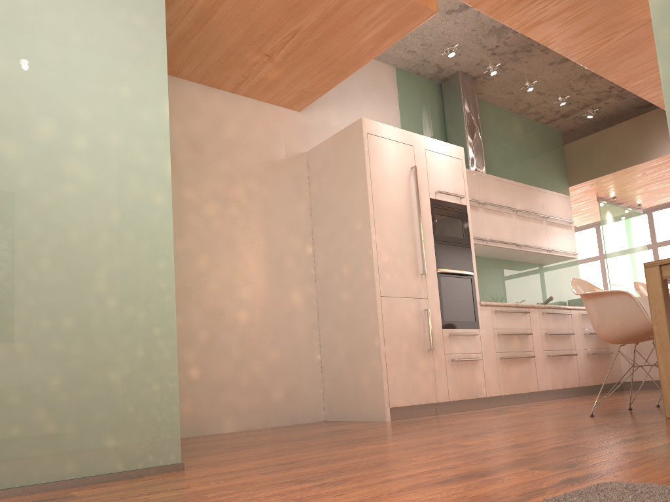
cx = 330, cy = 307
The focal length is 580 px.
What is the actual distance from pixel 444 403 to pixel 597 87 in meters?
4.38

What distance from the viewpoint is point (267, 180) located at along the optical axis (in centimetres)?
465

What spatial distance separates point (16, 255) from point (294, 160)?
3.13 m

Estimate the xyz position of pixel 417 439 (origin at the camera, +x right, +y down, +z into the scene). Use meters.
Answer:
(0.41, 0.64, 2.77)

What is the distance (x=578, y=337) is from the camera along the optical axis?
580 cm

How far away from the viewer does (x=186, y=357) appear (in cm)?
400

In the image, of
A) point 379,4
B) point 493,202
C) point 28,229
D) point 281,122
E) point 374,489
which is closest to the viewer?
point 374,489

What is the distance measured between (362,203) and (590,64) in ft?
7.74

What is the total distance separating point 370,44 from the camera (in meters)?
4.03

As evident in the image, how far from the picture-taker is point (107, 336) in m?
2.16

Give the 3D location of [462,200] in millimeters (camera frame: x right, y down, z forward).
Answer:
(1141, -916, 4985)

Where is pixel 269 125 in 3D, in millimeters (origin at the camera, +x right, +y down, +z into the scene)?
(-499, -1495, 4741)

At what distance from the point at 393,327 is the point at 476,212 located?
1.98 m

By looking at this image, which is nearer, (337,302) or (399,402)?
(399,402)

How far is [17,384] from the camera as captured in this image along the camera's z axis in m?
1.95

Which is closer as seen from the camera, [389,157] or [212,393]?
[212,393]

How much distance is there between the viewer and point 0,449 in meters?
1.90

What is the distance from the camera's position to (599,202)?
8.07 metres

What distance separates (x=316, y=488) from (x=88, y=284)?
3.80 feet

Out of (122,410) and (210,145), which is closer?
(122,410)

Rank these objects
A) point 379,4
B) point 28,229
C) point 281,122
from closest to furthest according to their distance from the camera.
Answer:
point 28,229 < point 379,4 < point 281,122

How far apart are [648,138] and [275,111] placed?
4.64m

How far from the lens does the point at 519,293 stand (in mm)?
6513
